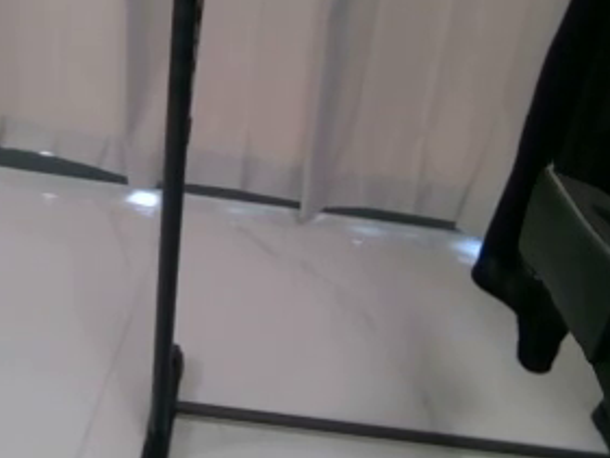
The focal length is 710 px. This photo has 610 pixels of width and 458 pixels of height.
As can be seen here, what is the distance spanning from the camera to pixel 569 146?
79.0 cm

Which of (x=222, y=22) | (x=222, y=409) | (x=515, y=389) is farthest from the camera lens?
(x=222, y=22)

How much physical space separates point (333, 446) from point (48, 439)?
42.3 centimetres

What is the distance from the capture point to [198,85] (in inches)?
62.41

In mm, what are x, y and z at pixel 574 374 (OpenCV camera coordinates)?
(473, 259, 1341)

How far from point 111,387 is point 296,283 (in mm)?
471

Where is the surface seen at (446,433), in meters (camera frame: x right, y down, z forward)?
(0.215, 0.318, 1.146)

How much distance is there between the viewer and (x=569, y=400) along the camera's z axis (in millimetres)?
1277

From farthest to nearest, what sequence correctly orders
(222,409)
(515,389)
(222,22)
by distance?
(222,22) → (515,389) → (222,409)

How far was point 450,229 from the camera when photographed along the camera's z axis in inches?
68.71

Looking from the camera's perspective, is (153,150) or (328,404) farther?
(153,150)

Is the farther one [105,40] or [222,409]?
[105,40]

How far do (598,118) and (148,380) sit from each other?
75.7cm

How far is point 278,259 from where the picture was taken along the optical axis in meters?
1.520

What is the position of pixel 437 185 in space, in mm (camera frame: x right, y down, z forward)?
(304, -102, 1710)

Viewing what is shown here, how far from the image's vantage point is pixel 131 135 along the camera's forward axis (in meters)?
1.591

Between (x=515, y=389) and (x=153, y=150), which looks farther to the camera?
(x=153, y=150)

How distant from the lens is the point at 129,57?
1.502m

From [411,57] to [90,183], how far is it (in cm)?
78.8

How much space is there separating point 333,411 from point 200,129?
0.766 metres

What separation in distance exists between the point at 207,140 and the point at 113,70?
10.62 inches

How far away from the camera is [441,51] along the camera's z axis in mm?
1558

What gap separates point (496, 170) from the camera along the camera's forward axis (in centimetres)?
163.8
